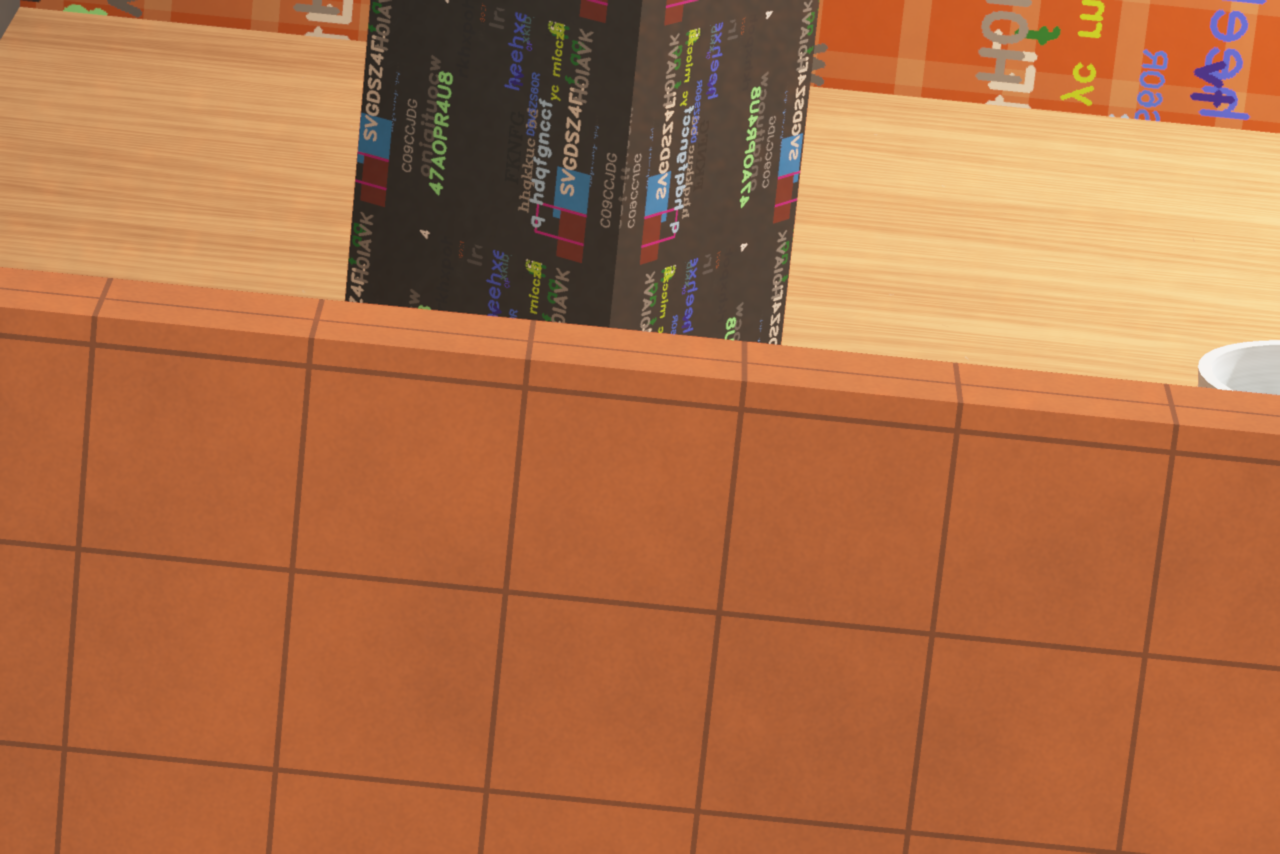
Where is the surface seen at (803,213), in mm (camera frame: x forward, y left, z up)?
(1704, -53, 69)

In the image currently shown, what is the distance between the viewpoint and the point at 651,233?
113.3 centimetres

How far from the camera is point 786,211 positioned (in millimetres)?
1179

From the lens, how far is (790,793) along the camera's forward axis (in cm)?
77.8

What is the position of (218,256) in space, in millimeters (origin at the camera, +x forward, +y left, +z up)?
(1591, 127, 52)

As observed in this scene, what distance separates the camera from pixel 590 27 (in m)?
1.12

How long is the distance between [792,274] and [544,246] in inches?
19.88

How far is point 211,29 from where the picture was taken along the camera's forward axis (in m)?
1.86

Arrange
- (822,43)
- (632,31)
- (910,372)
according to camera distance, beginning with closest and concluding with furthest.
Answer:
1. (910,372)
2. (632,31)
3. (822,43)

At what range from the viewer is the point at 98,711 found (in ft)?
2.54

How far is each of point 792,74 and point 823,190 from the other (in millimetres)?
569

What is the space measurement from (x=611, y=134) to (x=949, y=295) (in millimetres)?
522

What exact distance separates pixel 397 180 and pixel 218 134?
0.58 metres

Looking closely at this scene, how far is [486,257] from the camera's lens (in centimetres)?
114.3

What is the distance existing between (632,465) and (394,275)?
1.317ft

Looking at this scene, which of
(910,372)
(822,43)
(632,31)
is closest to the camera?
(910,372)

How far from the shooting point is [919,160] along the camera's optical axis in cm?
178.5

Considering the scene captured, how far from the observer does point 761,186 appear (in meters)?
1.17

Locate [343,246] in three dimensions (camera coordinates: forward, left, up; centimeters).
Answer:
(161.5, 9.1, 5.5)

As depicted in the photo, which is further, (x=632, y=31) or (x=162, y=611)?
(x=632, y=31)

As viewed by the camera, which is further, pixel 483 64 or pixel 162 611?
pixel 483 64

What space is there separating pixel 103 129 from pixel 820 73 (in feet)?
0.93
